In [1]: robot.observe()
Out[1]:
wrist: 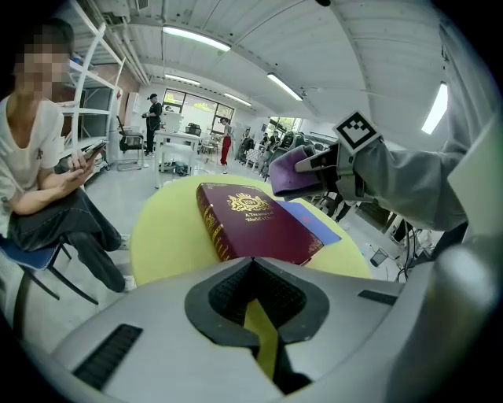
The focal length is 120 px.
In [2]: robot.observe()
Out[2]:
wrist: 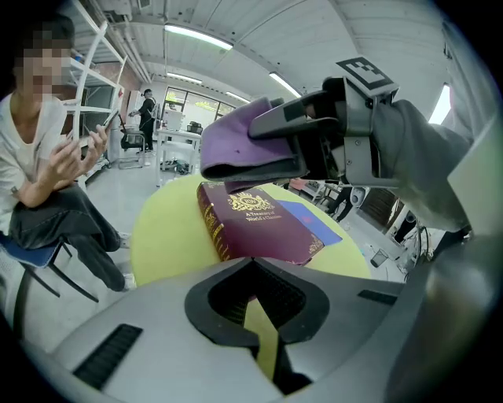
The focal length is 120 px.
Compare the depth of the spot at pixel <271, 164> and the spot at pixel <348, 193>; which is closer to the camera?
spot at pixel <271, 164>
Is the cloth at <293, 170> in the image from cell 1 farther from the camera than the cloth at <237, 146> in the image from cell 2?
Yes.
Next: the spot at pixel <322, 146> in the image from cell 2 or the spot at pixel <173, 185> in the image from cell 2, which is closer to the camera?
spot at pixel <322, 146> in the image from cell 2
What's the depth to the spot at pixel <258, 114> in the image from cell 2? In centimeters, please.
14.6
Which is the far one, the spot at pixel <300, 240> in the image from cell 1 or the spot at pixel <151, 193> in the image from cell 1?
spot at pixel <151, 193> in the image from cell 1
